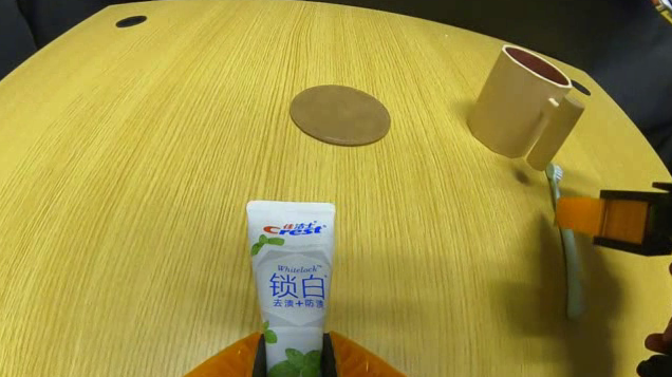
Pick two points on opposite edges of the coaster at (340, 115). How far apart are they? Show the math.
Physical span ≈ 8.7 cm
Edges: (289, 105), (390, 125)
Apparent span = √((390 − 289)² + (125 − 105)²) = 103 px
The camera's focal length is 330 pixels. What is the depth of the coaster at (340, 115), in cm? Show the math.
Distance from the camera = focal length × physical span / apparent span = 330 × 8.7 / 103 = 27.9 cm
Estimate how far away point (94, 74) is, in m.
0.299
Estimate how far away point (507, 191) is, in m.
0.234
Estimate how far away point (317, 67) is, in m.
0.325
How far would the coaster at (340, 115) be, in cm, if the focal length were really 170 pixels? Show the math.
Distance from the camera = focal length × physical span / apparent span = 170 × 8.7 / 103 = 14.4 cm
